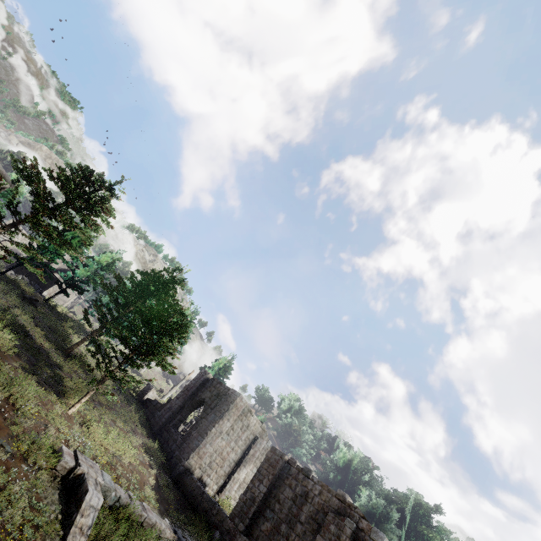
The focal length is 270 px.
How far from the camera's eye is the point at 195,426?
69.5ft

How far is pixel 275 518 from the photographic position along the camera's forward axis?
14.6 m

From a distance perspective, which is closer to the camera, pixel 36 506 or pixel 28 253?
pixel 36 506

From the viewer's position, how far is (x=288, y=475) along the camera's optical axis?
52.8ft

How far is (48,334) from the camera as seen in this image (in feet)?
71.4

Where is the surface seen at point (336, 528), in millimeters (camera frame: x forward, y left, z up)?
(12812, -3143, -12232)

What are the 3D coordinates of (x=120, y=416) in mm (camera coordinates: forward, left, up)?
(18453, 10236, -9947)

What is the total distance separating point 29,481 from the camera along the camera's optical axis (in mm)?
8180

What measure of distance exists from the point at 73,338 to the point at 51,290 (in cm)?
1733

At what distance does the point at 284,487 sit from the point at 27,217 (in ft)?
70.6

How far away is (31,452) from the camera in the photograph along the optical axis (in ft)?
29.2

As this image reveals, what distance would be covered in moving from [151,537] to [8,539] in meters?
5.64

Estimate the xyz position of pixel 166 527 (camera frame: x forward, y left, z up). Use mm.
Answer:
(12172, 4660, -11582)

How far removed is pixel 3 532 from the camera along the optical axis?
21.5 ft

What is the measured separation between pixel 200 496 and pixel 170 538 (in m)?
5.12

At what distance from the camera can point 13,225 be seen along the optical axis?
53.1 ft

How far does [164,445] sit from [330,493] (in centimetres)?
1312

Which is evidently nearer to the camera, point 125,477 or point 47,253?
point 125,477

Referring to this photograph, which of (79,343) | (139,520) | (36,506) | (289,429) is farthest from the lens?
(289,429)

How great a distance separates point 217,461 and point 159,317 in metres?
13.8

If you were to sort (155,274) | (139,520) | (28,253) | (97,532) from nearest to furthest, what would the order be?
(97,532) → (139,520) → (28,253) → (155,274)

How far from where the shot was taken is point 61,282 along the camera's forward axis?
34438 mm

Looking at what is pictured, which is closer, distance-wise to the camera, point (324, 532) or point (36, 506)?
point (36, 506)
